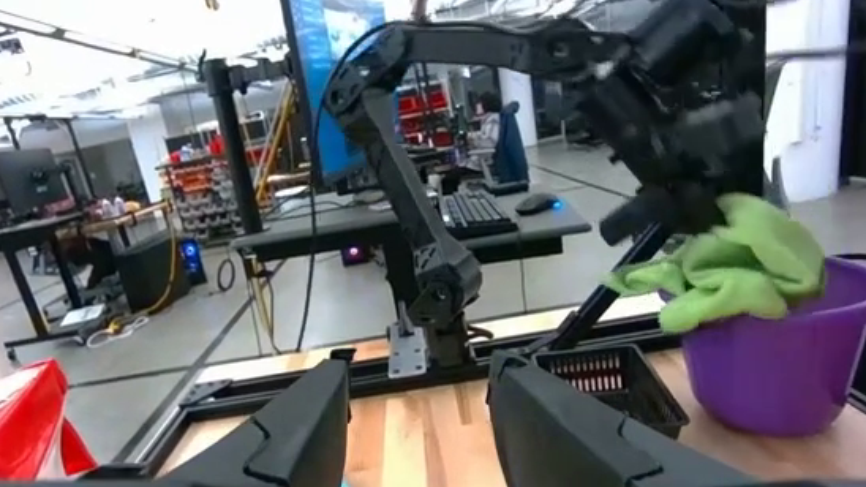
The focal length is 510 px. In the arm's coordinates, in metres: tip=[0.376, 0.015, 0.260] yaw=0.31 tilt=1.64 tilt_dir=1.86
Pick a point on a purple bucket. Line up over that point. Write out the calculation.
Purple bucket: pixel (797, 367)
Where the gripper would land: below the picture
Error right in the picture ≈ 0.286 m
Error up in the picture ≈ 0.261 m
Picture right, in the arm's axes = (cos(yaw), sin(yaw)) = (cos(0.31), sin(0.31)) = (0.952, 0.305)
Picture up, in the arm's axes = (-sin(yaw), cos(yaw)) = (-0.305, 0.952)
Move = error right × picture right + error up × picture up = 0.286 × (0.952, 0.305) + 0.261 × (-0.305, 0.952) = (0.193, 0.336) m
Goal = tip + move = (0.376, 0.015) + (0.193, 0.336) = (0.569, 0.351) m
Length of the move = √(0.193² + 0.336²) = 0.387 m
Lined up before moving (within 0.02 m)? 0.387 ≥ 0.02, so no
